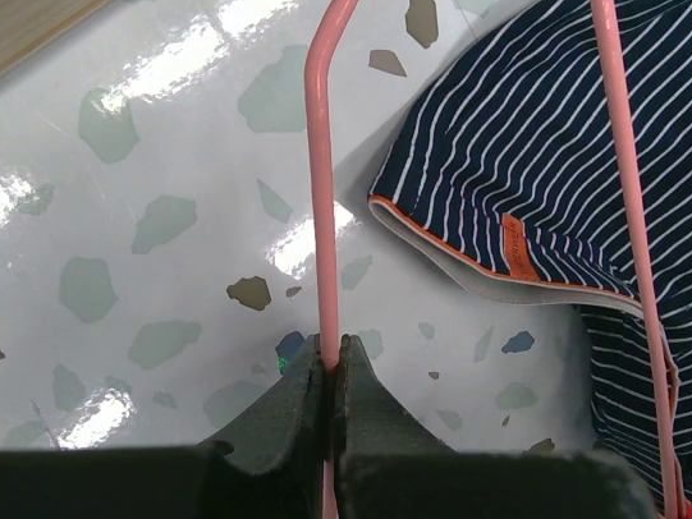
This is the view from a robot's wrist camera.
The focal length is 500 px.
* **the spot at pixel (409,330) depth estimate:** 181mm
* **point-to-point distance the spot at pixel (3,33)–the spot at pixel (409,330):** 141mm
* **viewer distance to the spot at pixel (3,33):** 102mm
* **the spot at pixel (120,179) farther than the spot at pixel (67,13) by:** 22mm
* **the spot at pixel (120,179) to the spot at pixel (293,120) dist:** 51mm
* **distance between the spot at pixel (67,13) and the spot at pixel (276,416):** 102mm
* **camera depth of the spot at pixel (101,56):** 130mm
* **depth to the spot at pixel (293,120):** 150mm
